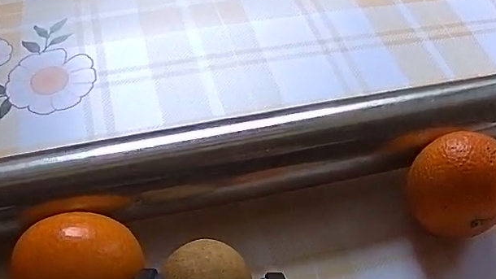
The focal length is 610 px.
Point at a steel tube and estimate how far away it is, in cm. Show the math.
Pixel: (301, 146)
Edge pixels: (211, 122), (225, 202)
Apparent size = √((225 - 211)² + (202 - 122)²) = 81 px
Real size ≈ 2.6 cm
Depth = focal length × real size / apparent size = 610 × 2.6 / 81 = 19.6 cm
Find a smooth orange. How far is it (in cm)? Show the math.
Pixel: (71, 260)
Edge pixels: (10, 270), (142, 253)
Apparent size = √((142 - 10)² + (270 - 253)²) = 133 px
Real size ≈ 3.8 cm
Depth = focal length × real size / apparent size = 610 × 3.8 / 133 = 17.4 cm
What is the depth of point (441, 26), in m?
0.275
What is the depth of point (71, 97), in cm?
24.4
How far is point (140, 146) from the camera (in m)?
0.188
